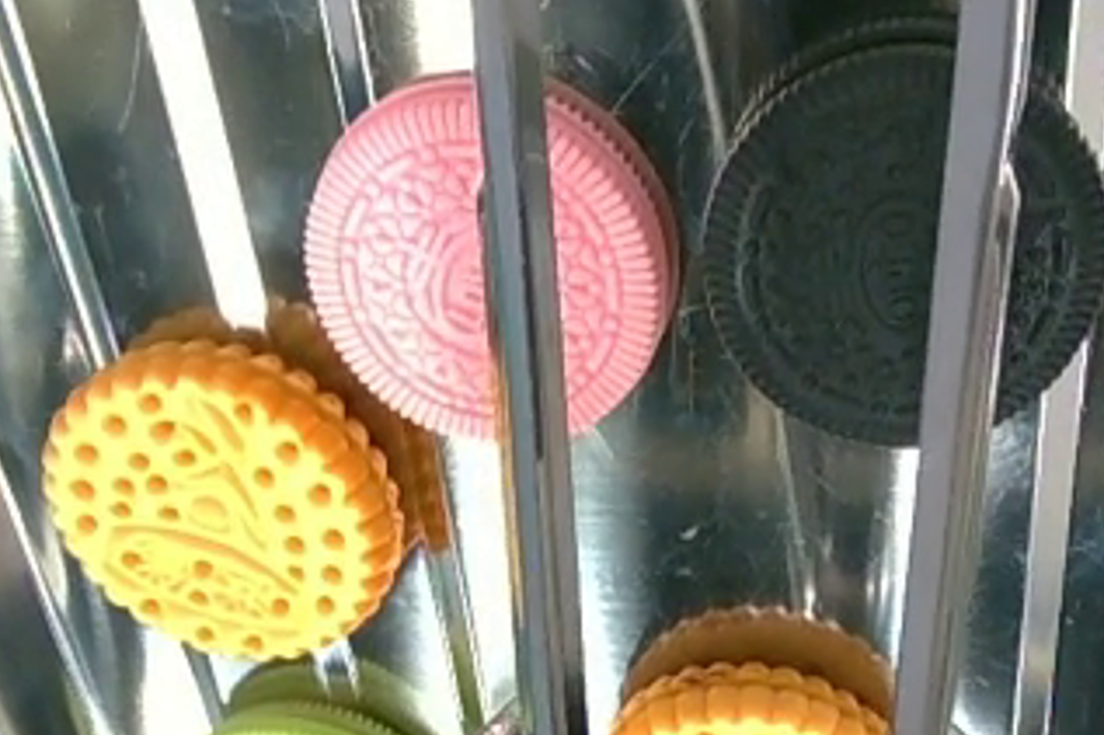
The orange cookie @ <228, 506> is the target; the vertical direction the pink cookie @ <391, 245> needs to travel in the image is down.
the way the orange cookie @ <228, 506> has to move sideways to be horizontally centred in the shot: right.
